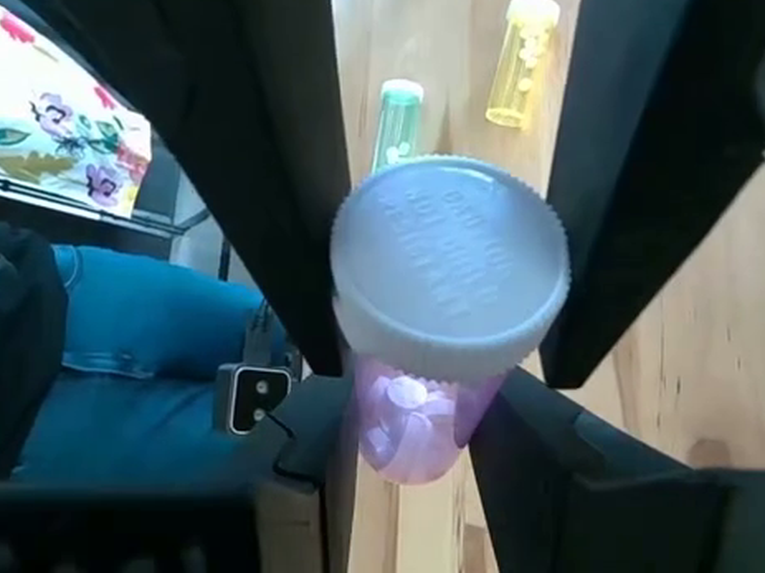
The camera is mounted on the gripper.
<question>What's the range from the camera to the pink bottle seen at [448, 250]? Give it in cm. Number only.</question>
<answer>5.9</answer>
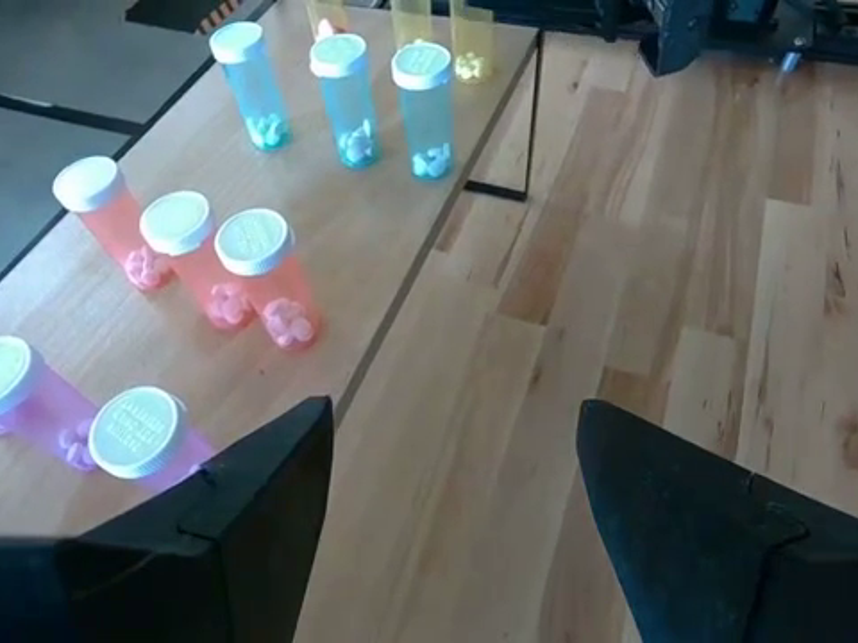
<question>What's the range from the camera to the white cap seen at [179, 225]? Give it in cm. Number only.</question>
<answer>21.1</answer>
